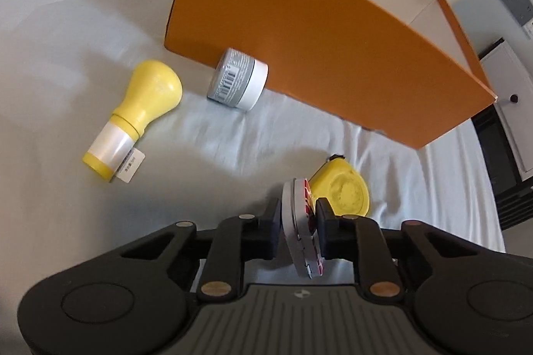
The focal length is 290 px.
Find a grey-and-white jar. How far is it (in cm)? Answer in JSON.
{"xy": [239, 80], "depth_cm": 19.9}
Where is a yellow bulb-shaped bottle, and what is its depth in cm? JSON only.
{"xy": [137, 115], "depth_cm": 15.7}
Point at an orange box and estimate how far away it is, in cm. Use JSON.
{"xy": [320, 49], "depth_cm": 21.2}
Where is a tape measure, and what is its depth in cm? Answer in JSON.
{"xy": [341, 190], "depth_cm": 21.2}
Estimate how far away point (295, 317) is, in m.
0.052
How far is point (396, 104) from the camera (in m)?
0.257
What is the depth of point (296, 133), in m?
0.241
